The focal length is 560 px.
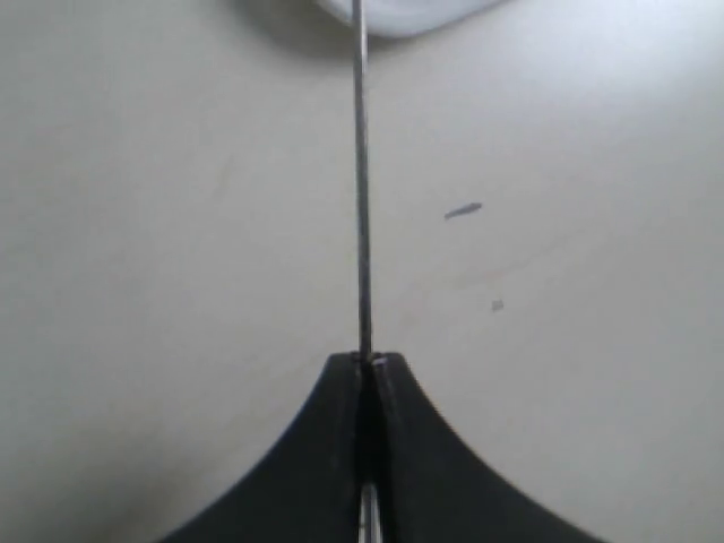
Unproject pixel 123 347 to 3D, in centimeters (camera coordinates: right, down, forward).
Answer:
(-5.4, 2.3, 12.8)

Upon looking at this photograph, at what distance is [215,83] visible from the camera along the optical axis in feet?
0.446

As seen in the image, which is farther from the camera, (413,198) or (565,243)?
(565,243)

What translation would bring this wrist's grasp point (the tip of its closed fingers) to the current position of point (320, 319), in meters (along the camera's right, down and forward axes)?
(-0.012, -0.012, 0.030)

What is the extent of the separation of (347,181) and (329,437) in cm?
8.4

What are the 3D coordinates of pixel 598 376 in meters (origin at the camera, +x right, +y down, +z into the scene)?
(0.086, 0.047, 0.201)

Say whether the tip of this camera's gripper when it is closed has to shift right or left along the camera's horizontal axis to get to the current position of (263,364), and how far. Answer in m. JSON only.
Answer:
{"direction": "left", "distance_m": 0.026}

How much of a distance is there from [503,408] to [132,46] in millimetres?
149

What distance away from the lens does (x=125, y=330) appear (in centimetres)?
12.8

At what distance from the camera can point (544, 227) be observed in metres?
0.187

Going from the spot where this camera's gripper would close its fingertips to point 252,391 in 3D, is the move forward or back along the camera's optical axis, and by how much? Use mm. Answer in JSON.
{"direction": "forward", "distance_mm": 21}

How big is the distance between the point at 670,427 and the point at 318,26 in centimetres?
19.8

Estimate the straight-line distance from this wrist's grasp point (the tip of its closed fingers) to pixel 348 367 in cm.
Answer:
1.5

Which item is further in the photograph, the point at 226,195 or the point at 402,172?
the point at 402,172

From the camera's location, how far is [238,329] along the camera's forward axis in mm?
140

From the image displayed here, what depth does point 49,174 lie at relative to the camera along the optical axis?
4.75 inches

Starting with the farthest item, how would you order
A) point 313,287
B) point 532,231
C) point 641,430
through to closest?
point 641,430, point 532,231, point 313,287

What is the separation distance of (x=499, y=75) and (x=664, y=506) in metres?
0.178

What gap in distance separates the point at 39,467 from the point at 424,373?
100 mm

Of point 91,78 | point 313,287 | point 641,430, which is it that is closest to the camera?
point 91,78

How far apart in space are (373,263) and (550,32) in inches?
3.95

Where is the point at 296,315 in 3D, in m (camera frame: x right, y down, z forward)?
(-0.017, 0.018, 0.147)

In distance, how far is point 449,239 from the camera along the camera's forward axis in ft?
0.556

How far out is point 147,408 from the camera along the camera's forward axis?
0.130 meters

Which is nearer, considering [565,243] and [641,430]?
[565,243]

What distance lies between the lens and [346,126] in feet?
0.499

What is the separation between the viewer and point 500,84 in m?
0.177
